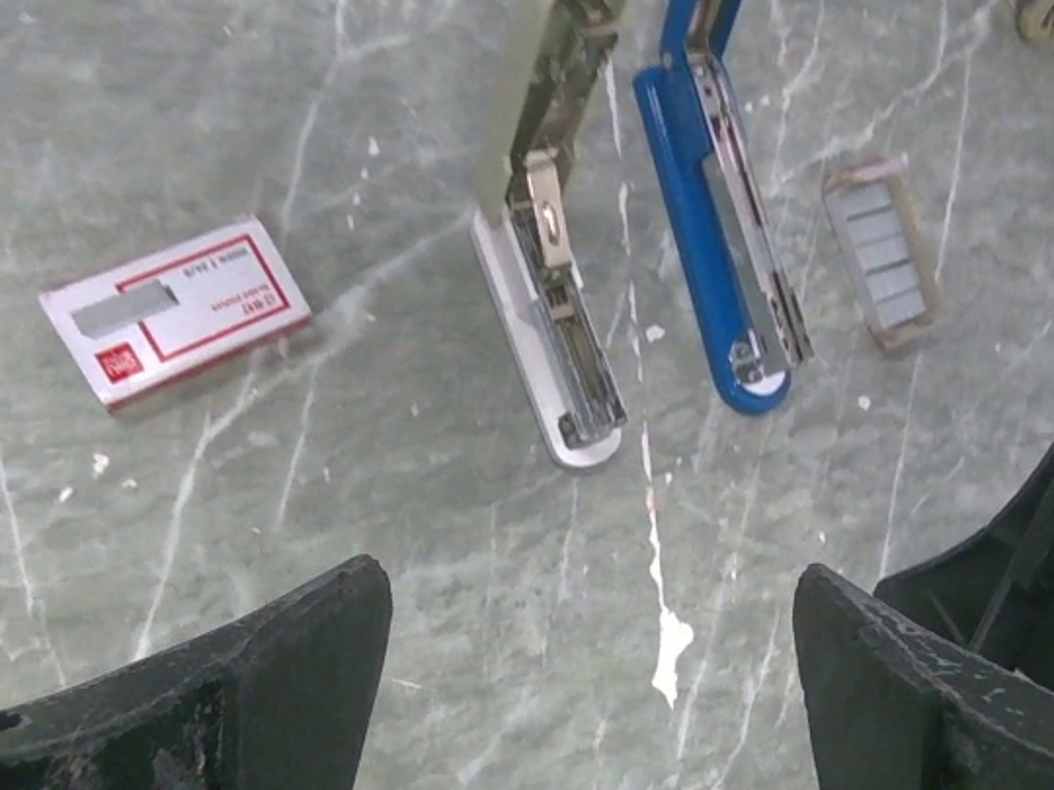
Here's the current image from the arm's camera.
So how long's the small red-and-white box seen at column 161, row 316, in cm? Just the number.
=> 6.8
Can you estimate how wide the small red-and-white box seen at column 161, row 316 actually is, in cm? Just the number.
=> 3.8
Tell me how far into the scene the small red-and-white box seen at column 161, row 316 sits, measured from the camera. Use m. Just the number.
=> 0.259
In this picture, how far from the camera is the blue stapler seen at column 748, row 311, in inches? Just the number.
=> 13.6
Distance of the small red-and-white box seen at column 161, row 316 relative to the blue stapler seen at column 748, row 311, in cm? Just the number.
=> 21.4
